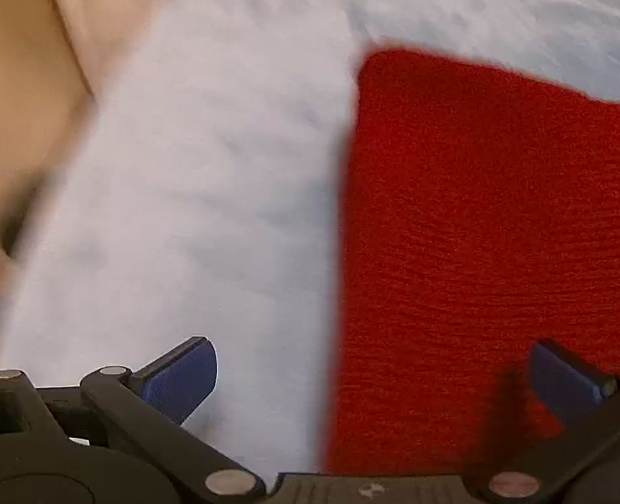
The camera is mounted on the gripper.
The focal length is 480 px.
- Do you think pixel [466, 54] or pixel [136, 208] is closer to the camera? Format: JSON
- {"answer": "pixel [136, 208]"}
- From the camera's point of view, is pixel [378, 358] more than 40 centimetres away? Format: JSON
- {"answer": false}
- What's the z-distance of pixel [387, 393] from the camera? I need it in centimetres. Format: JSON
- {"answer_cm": 17.3}
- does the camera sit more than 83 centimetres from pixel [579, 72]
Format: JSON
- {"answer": false}
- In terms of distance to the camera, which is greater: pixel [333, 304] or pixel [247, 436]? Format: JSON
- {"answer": "pixel [333, 304]"}
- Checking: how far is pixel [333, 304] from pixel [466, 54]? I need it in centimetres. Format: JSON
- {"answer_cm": 27.1}
